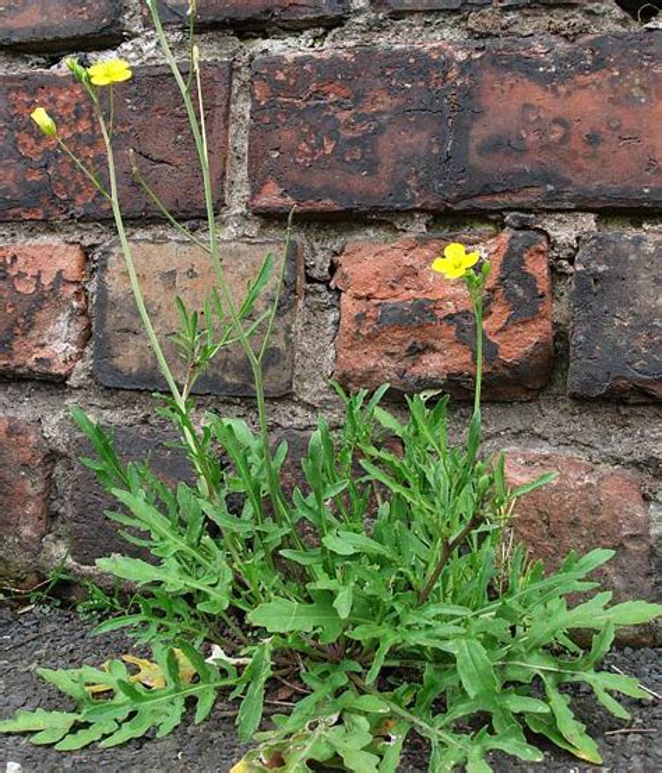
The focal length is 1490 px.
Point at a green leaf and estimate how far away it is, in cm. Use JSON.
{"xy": [254, 692], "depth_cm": 65.7}
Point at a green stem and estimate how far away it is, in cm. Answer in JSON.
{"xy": [217, 259], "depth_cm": 69.0}
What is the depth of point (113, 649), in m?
0.774
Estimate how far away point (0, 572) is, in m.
0.841
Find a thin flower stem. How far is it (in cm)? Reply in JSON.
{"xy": [143, 305], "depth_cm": 71.6}
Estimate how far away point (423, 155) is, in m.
0.771
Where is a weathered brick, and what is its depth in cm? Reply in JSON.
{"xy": [440, 318], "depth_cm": 77.3}
